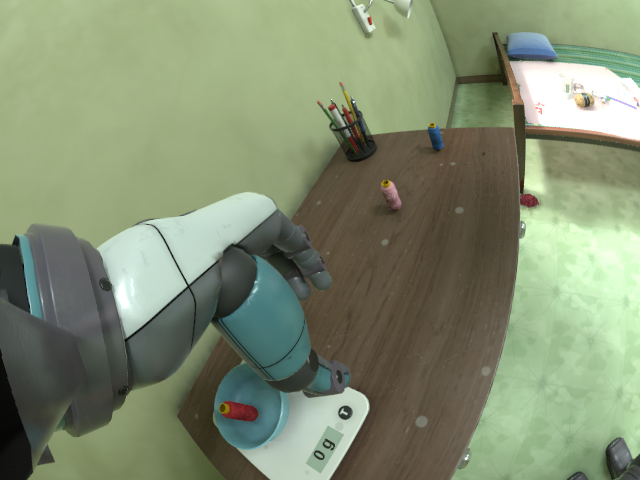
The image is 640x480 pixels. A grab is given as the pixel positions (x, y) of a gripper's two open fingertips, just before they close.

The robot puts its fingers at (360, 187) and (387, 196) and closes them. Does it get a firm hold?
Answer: No

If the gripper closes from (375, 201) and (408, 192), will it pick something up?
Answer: Yes

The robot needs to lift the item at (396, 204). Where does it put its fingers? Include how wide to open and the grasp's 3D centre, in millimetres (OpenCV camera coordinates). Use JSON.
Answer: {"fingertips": [[379, 201], [403, 191]], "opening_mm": 44, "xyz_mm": [120, -72, 416]}

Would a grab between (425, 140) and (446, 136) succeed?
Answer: Yes

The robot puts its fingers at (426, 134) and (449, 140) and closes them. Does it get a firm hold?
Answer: Yes

